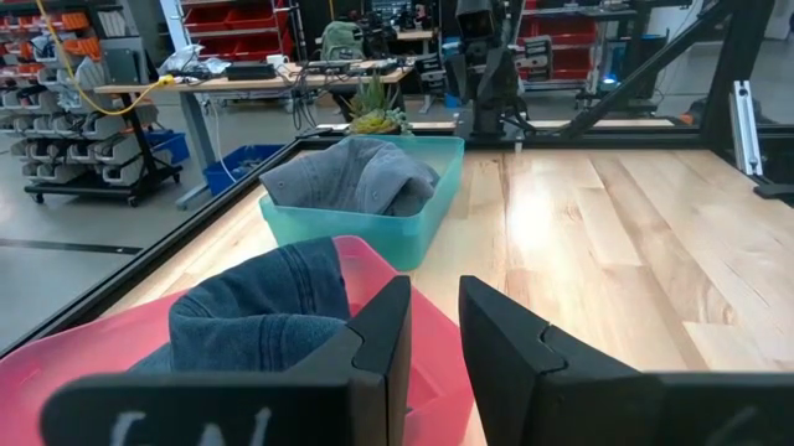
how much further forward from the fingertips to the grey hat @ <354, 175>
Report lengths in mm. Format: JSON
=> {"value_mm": 358}
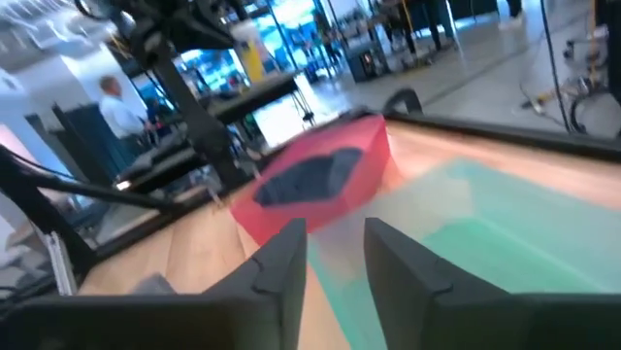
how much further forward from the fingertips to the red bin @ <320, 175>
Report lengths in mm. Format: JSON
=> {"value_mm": 312}
